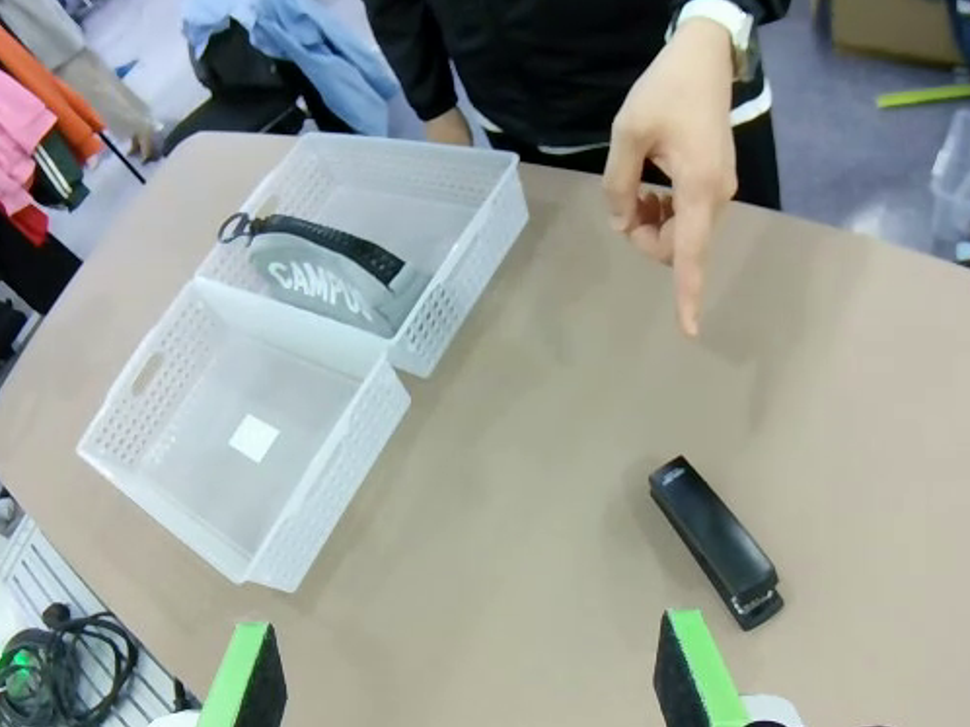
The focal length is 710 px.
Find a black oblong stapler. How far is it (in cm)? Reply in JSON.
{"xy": [741, 573], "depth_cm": 38.4}
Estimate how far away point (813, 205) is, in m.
1.60
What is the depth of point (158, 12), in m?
4.09
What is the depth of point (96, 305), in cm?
89.2
